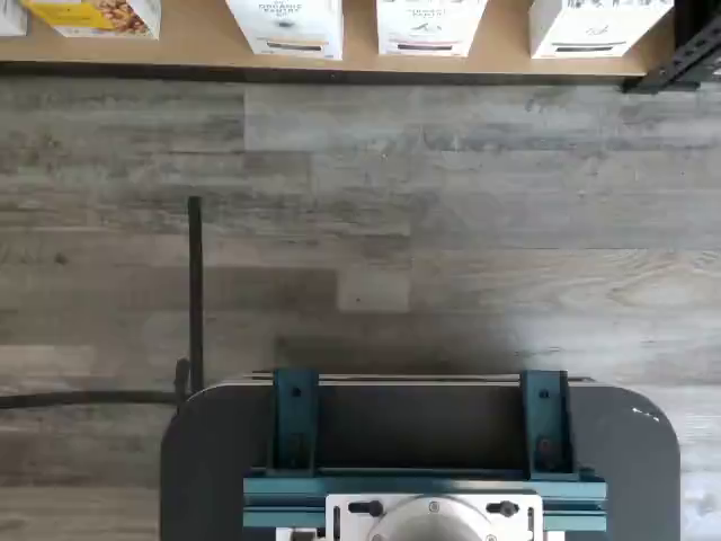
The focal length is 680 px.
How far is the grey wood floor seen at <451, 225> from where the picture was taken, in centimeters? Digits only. 98.6
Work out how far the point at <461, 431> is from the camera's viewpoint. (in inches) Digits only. 26.1
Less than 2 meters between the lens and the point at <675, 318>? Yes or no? Yes.
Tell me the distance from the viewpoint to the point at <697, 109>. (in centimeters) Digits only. 98.3
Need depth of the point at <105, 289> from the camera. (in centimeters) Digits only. 100.0
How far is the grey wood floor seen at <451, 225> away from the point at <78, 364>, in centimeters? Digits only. 58.1
